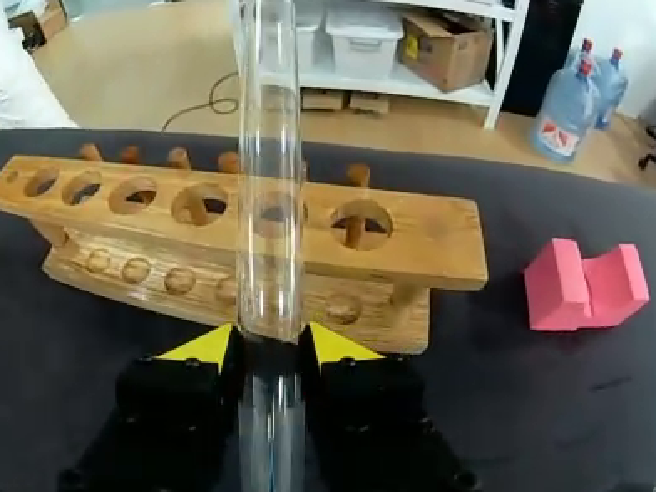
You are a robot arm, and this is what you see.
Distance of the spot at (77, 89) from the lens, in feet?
5.6 ft

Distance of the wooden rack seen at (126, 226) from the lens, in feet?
0.4 ft

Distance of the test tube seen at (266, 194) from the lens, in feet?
0.3 ft

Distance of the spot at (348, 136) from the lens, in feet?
4.6 ft

